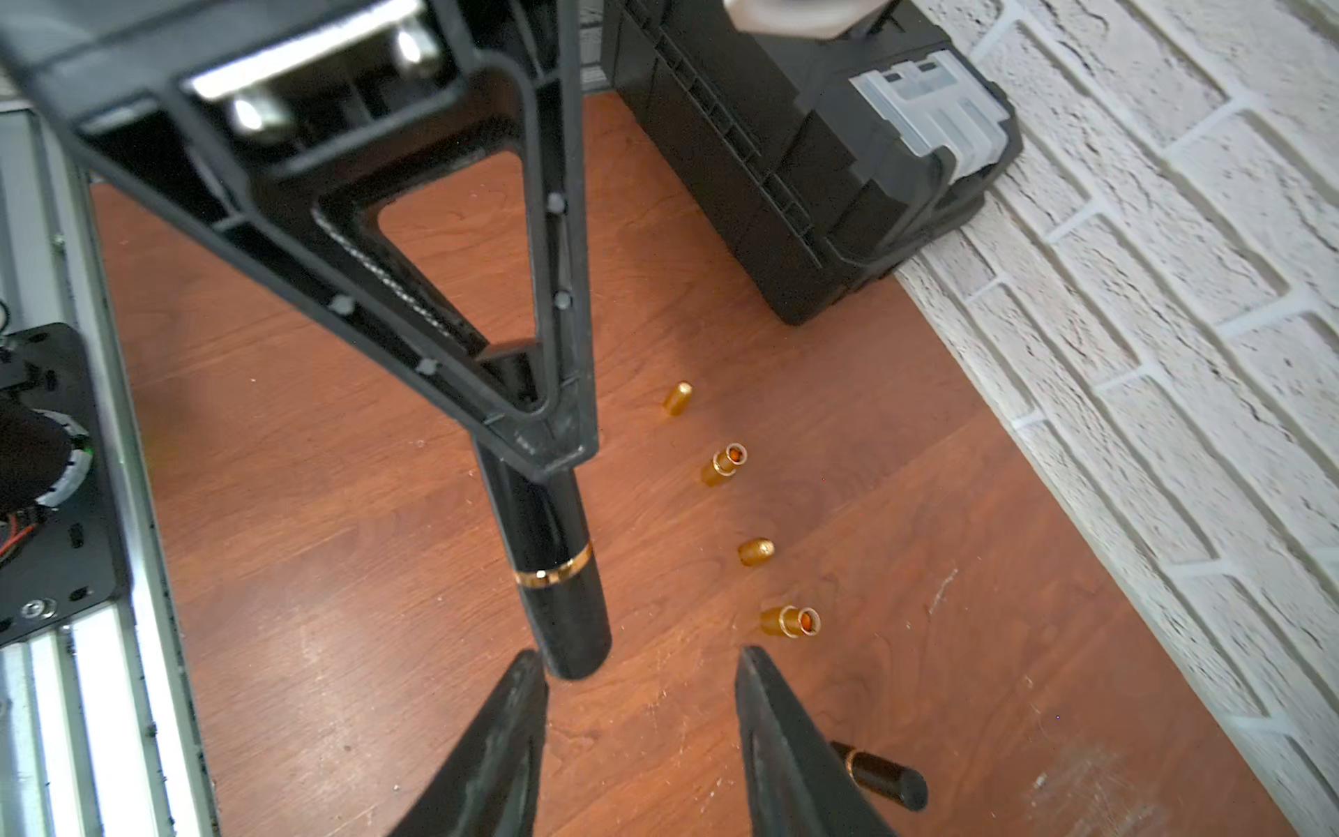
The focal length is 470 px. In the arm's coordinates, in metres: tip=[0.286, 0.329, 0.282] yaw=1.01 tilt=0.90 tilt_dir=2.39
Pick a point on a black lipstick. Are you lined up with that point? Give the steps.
Black lipstick: at (559, 578)
Spot straight below the gripper: (559, 645)
Offset right in the image ≈ -0.019 m
Offset up in the image ≈ 0.019 m
Image right, in the arm's axes = (cos(yaw), sin(yaw)) = (cos(1.01), sin(1.01)) = (0.532, 0.847)
Image up, in the arm's axes = (-sin(yaw), cos(yaw)) = (-0.847, 0.532)
Move = offset right * image right + offset up * image up = -0.019 * (0.532, 0.847) + 0.019 * (-0.847, 0.532) = (-0.026, -0.006) m
New position = tip + move = (0.286, 0.329) + (-0.026, -0.006) = (0.260, 0.323) m
Length of the move = sqrt((-0.026)^2 + (-0.006)^2) = 0.027 m
Lined up (within 0.02 m)? 0.027 >= 0.02, so no
